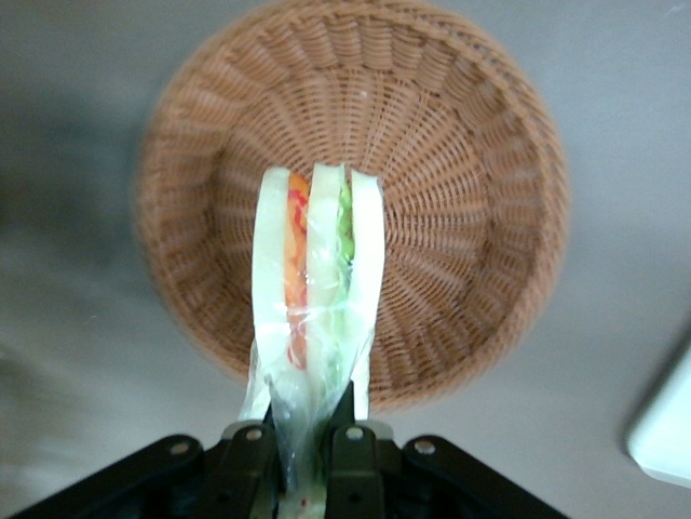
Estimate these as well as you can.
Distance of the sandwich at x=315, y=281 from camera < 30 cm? yes
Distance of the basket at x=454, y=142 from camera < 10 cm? no
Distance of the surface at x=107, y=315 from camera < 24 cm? no
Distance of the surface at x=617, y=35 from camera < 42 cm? yes
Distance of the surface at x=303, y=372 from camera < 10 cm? no
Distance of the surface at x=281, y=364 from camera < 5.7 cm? no
